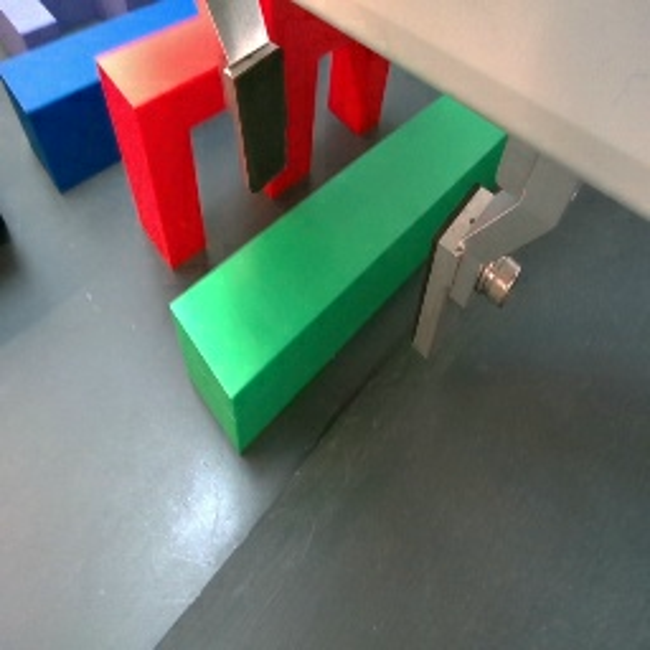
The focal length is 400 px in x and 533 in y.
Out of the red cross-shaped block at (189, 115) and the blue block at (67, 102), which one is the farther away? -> The blue block is the farther one.
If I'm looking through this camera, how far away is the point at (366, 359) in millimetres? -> Approximately 183 millimetres.
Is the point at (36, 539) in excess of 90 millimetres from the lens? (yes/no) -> yes
